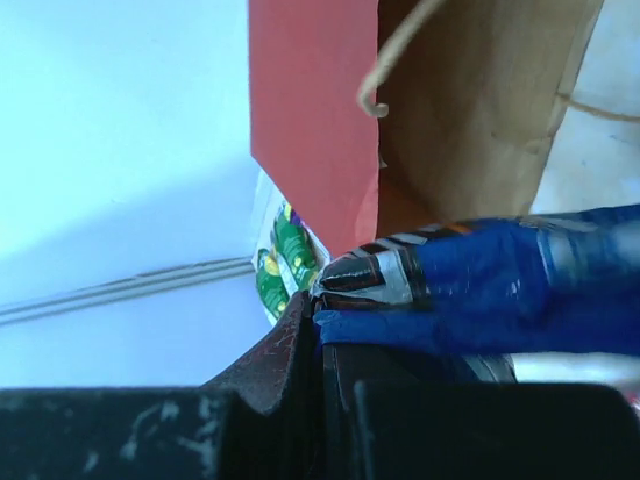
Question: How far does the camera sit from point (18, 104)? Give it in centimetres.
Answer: roughly 54 centimetres

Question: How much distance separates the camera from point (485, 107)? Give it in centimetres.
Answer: roughly 34 centimetres

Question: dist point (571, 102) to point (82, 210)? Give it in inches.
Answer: roughly 27 inches

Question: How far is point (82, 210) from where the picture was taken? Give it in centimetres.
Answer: roughly 73 centimetres

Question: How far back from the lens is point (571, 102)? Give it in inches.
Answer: roughly 11 inches

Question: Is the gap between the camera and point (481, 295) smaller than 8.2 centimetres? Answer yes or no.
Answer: no

